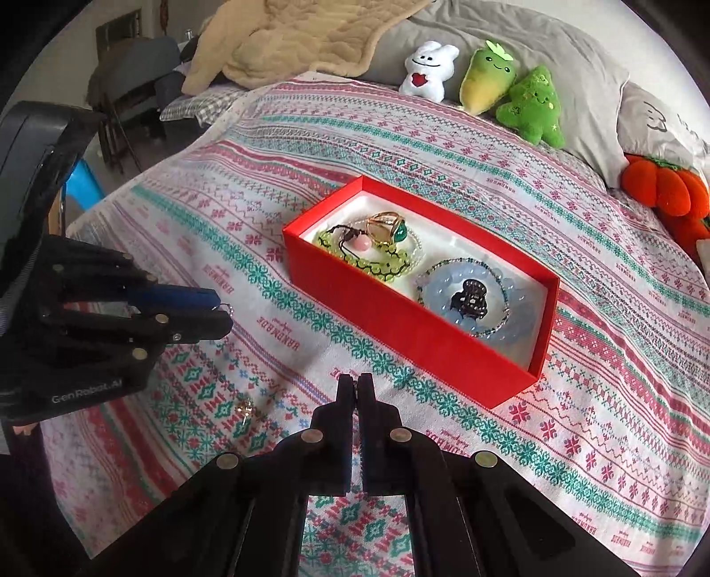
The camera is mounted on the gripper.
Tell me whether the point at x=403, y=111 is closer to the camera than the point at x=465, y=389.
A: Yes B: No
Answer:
B
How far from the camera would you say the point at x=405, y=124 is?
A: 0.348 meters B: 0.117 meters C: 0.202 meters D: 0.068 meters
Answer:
A
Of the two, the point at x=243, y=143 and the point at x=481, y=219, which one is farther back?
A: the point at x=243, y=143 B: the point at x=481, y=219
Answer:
A
